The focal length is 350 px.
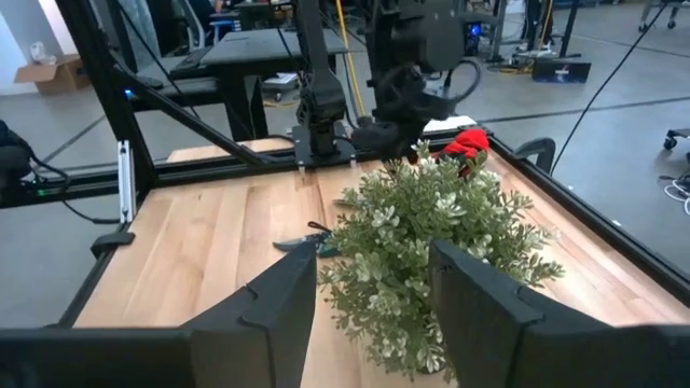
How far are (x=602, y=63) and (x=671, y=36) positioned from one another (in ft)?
6.303

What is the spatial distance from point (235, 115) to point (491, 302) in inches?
47.26

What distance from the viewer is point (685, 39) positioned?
4838mm

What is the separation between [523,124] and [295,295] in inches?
132.93

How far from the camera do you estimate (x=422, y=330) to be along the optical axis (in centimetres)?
24.4

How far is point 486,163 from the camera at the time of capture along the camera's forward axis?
704mm

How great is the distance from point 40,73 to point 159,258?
5.722 metres

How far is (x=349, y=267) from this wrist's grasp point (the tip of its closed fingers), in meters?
0.155

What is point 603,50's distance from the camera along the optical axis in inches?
182.12

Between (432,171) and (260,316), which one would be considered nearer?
(260,316)

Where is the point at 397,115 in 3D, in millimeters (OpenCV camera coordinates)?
(72, -105, 457)

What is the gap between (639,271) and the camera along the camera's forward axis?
0.449 meters

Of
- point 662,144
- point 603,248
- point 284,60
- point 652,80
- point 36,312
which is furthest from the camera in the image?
point 652,80

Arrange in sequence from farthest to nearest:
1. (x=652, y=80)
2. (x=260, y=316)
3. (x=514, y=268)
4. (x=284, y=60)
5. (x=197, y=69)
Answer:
1. (x=652, y=80)
2. (x=197, y=69)
3. (x=284, y=60)
4. (x=514, y=268)
5. (x=260, y=316)

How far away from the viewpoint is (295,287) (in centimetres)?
7.2

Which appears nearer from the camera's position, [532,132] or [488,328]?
[488,328]

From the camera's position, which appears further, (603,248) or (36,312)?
(36,312)

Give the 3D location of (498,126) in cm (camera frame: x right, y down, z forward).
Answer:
(134.2, -59.8, 298.1)

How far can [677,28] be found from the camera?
17.268 feet

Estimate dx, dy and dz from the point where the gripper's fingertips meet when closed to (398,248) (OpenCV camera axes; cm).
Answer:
(2.9, 1.8, 13.7)

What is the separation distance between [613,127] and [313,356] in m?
3.384

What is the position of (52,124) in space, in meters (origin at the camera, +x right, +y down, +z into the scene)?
(-3.064, -0.762, 3.656)

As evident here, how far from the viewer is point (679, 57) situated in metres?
4.333

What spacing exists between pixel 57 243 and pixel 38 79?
385.8 centimetres

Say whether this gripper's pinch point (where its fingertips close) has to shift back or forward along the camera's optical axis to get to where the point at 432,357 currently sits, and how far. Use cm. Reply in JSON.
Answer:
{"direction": "forward", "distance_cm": 12.5}

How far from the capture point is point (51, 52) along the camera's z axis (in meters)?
4.826

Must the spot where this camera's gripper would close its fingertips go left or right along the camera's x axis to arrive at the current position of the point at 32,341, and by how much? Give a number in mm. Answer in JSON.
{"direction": "left", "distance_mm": 41}
